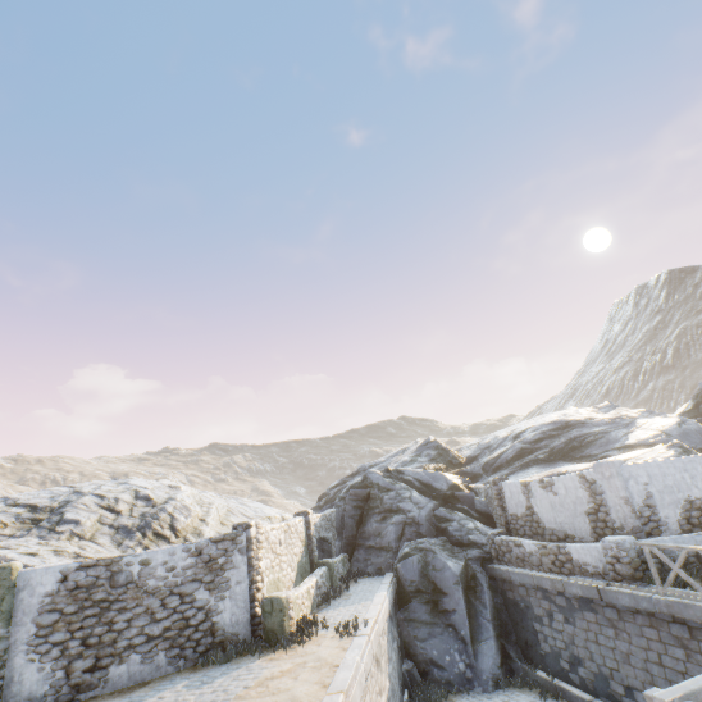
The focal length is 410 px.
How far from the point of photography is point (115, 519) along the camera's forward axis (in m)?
18.4

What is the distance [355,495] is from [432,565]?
19.4ft

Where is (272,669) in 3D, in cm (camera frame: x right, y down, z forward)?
(-183, 746, 979)

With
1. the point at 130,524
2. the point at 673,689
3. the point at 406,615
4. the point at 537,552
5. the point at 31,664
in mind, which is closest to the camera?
the point at 673,689

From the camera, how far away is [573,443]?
87.1ft

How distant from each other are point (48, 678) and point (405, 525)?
44.0ft

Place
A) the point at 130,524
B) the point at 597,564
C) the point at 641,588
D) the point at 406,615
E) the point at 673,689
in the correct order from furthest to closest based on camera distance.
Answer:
the point at 130,524
the point at 406,615
the point at 597,564
the point at 641,588
the point at 673,689

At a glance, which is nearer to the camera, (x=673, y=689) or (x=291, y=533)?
(x=673, y=689)

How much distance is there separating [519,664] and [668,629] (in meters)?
6.52

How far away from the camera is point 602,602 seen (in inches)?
472

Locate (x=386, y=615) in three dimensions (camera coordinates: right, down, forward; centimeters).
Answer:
(114, 858, 1348)

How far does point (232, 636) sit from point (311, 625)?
2.29 meters

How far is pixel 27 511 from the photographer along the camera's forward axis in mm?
18591

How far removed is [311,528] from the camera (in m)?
18.2

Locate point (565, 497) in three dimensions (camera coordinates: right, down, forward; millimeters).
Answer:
(7517, 5194, 14512)

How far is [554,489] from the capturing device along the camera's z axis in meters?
15.0

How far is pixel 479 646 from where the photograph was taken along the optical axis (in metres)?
15.0

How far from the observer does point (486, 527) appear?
1889 cm

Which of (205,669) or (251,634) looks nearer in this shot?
(205,669)

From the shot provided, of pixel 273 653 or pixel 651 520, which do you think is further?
pixel 651 520

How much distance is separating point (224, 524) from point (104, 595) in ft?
40.7

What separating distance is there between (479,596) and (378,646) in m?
6.36

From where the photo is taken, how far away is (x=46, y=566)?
10.5 meters
